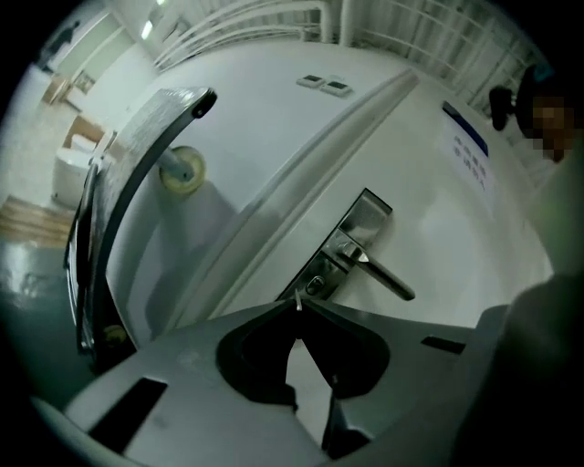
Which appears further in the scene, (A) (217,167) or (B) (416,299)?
(A) (217,167)

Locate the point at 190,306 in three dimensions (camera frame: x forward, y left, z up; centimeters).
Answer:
(26.0, 24.8, -17.6)

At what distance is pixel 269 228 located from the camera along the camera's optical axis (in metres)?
0.265

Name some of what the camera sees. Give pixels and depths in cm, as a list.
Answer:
- keyhole (315, 285): 22.0 cm

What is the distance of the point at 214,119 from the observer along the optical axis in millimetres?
382

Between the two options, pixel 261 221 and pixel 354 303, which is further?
pixel 261 221

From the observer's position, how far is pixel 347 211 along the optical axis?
239 mm

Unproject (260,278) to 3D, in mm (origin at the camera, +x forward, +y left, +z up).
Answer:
(241, 62, -85)

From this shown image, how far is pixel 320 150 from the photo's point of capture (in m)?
0.279

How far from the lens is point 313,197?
0.260 metres

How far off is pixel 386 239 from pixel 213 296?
36.6 cm

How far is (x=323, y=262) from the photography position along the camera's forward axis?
0.223 m

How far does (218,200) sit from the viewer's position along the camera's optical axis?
12.46 inches

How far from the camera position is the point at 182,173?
0.273 m

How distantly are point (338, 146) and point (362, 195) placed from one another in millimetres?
134

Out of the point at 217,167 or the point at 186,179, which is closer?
the point at 186,179

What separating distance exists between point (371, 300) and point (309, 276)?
0.411ft

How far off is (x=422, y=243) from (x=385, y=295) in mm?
129
